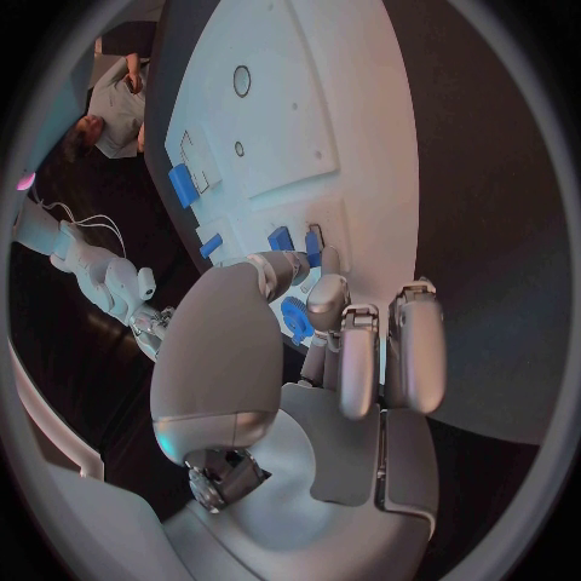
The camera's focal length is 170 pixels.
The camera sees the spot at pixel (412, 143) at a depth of 0.06 metres.
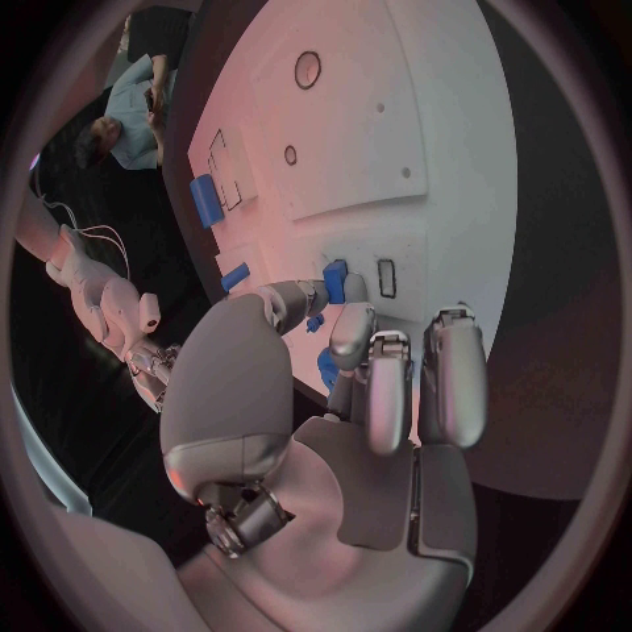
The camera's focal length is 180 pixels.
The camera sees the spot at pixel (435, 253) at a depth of 0.09 metres.
